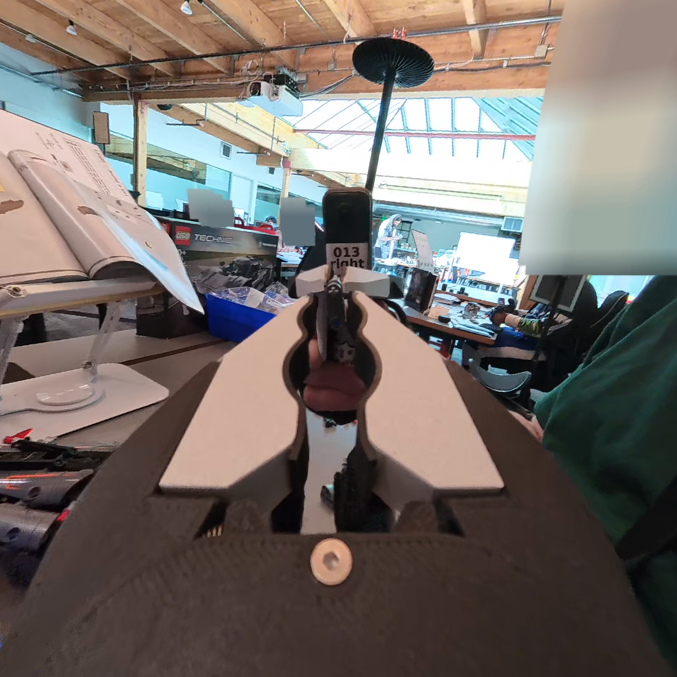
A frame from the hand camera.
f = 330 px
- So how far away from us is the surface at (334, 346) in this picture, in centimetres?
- ~23.5 cm.
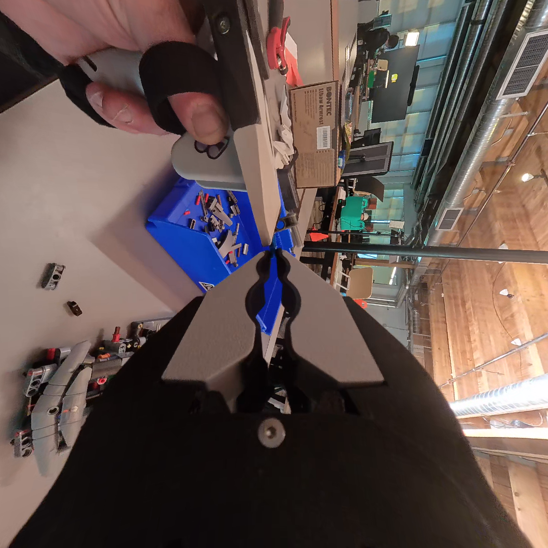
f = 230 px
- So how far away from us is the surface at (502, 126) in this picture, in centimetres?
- ~403.7 cm.
